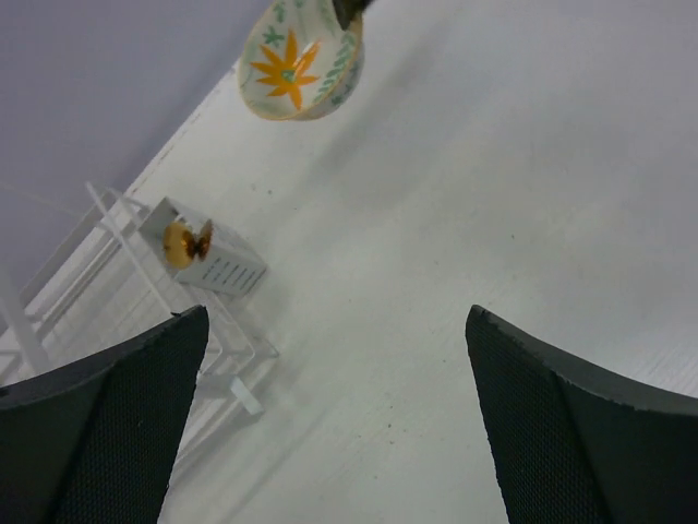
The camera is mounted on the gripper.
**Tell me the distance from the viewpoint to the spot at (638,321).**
~36.5 cm

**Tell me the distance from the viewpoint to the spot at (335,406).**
~44.3 cm

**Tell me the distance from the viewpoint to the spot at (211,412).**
~49.0 cm

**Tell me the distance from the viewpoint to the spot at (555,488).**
~8.6 cm

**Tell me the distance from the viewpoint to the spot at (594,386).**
~7.8 cm

